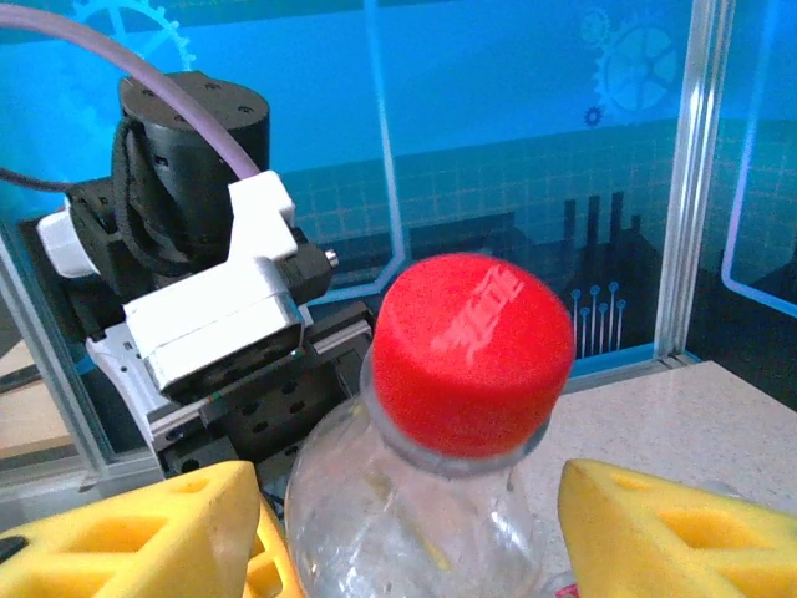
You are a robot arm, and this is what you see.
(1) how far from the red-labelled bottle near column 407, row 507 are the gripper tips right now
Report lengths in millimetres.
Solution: 11 millimetres
